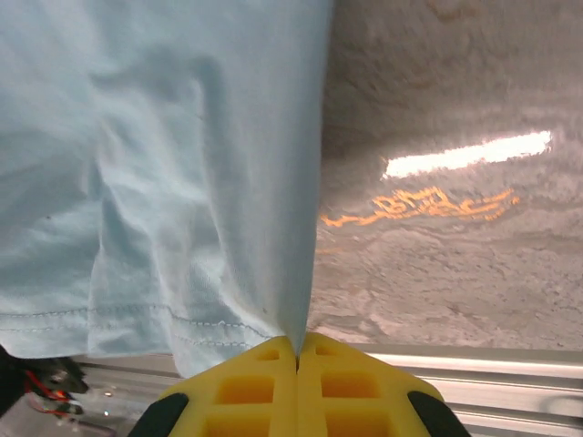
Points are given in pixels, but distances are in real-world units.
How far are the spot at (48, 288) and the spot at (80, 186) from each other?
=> About 6.5 cm apart.
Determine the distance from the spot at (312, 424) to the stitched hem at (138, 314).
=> That's roughly 17.3 cm.
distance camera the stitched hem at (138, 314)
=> Looks like 20.1 cm.
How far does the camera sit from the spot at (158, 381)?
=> 30.7 cm or so.
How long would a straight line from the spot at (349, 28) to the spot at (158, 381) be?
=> roughly 31.0 cm
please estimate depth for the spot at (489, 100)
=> Close to 11.4 cm.
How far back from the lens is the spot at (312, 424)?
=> Somewhere near 5.5 cm.
